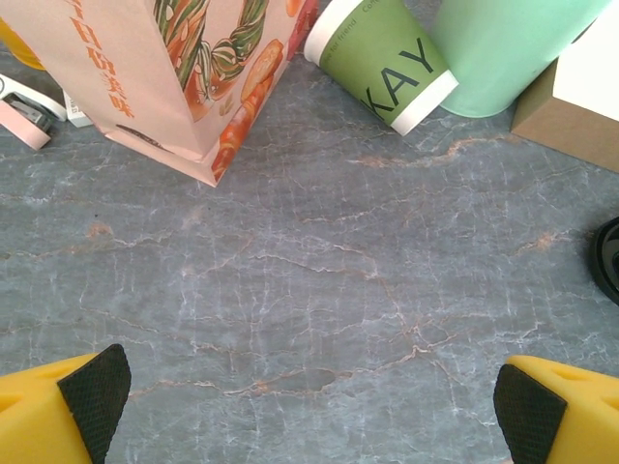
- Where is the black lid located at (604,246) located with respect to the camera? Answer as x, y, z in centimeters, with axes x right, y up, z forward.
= (24.9, -1.1, 31.3)
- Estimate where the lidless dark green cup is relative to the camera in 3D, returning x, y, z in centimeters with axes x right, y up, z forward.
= (4.9, 14.4, 28.9)
